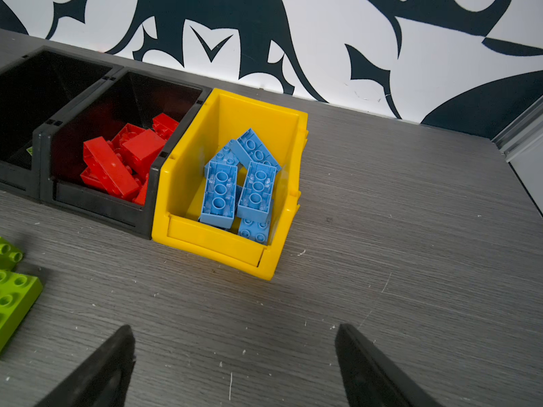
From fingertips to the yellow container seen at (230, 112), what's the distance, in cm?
It measures 25.1 cm.
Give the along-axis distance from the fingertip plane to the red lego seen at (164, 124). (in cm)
25.9 cm from the fingertips.
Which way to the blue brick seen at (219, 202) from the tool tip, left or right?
I'd say left.
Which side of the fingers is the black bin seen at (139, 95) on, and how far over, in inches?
Approximately 5.1 in to the left.
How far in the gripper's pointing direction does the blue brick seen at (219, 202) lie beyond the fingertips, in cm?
About 14.5 cm, forward only.
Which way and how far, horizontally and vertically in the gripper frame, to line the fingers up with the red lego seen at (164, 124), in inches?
The sideways and vertical offset from the gripper's axis to the red lego seen at (164, 124) is 3.8 in to the left and 1.6 in up.
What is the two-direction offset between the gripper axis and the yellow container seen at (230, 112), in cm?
Shift 0.7 cm to the left and 5.6 cm up.
